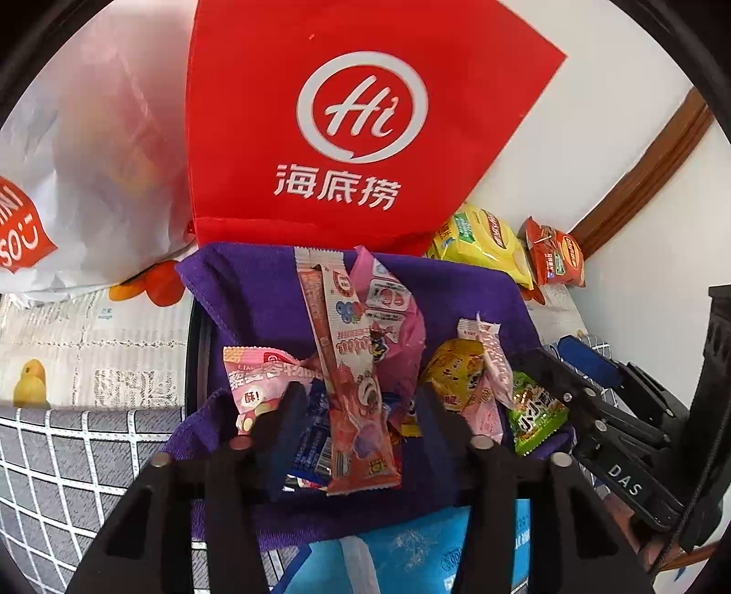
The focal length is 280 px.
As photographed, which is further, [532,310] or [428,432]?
[532,310]

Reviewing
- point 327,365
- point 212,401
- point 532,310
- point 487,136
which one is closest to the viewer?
point 327,365

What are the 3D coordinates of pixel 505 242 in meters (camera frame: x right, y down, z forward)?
(0.199, -0.104, 0.343)

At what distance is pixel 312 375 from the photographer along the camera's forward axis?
6.39 inches

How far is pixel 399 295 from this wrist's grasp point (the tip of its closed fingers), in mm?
78

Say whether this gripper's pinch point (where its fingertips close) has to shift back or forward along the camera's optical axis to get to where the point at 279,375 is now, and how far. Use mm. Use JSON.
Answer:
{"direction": "forward", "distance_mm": 26}

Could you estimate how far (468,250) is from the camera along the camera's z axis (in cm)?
30.0

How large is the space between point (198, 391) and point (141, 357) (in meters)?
0.067

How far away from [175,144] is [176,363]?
0.598 feet

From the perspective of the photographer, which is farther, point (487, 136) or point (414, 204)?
point (414, 204)

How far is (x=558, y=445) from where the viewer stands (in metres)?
0.202

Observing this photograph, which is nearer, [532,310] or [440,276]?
[440,276]

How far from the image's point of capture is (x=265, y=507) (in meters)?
0.133

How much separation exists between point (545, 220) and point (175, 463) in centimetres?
60.7

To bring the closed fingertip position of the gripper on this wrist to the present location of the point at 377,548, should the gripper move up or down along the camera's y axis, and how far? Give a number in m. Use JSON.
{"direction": "down", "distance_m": 0.087}

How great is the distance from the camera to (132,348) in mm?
165

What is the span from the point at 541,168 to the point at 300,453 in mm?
470

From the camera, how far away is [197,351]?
6.44 inches

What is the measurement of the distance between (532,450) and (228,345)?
0.856ft

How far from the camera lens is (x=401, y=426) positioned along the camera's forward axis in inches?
7.70

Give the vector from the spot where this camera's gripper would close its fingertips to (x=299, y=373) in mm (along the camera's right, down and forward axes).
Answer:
(-36, -2, 30)

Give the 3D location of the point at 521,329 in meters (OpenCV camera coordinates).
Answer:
(0.182, 0.013, 0.283)

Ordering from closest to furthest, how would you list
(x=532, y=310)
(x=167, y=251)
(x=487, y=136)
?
(x=487, y=136) → (x=167, y=251) → (x=532, y=310)

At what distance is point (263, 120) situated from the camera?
0.443 ft

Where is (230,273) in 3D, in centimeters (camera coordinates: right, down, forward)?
(-10.0, -3.5, 19.8)

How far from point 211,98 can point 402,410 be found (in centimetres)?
23.7

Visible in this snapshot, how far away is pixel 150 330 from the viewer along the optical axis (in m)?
0.178
